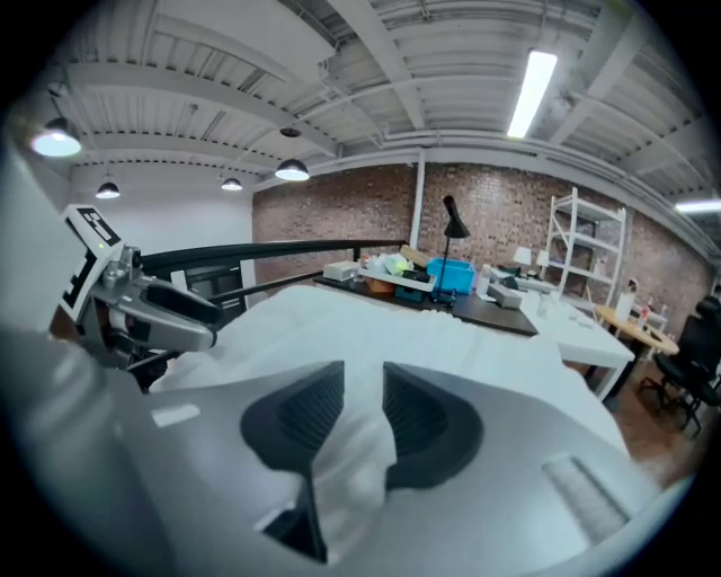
* **real distance point (328, 238) to point (446, 276) (feet):** 10.6
* **depth of point (278, 276) (feet):** 16.6
* **sensor-to-point (284, 182) distance (feet):** 13.8
* **point (446, 276) distance from viewpoint (feet):** 3.2
* **farther item, point (373, 242) vs point (240, 225):** point (240, 225)
* **distance between point (251, 179) and point (278, 276) (feet):** 12.0
* **point (251, 179) depth (from camera) (feet):** 15.8
